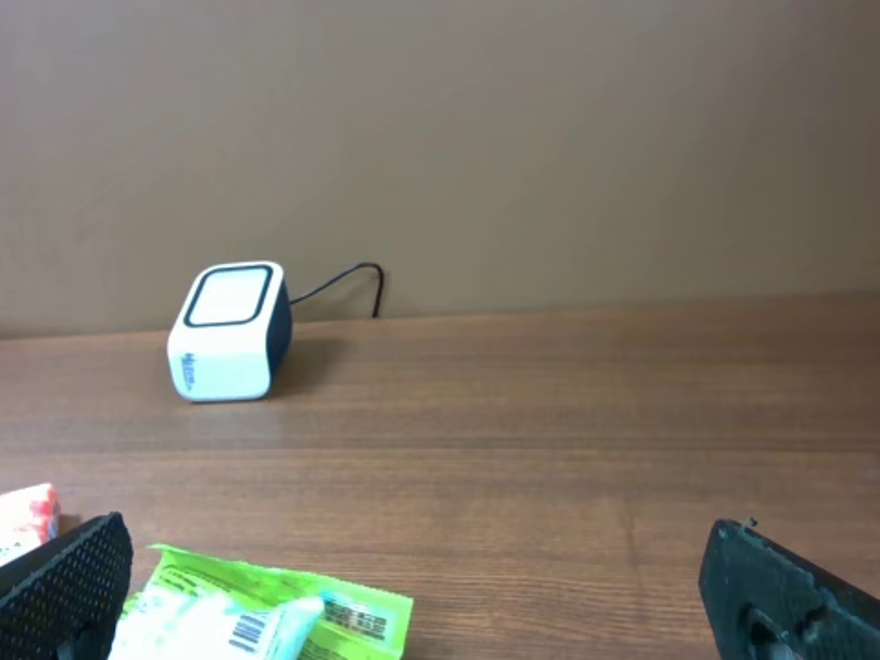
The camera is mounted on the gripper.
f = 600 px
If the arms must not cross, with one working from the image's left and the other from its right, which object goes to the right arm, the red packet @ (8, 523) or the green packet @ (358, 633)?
The green packet.
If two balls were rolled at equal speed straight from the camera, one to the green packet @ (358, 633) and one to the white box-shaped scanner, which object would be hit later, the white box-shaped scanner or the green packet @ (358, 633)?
The white box-shaped scanner.
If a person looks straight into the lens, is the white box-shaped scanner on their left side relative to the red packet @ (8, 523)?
Yes.
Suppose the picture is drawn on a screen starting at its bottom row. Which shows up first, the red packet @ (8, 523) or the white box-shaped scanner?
The red packet.
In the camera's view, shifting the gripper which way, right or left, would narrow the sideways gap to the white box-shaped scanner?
Left.
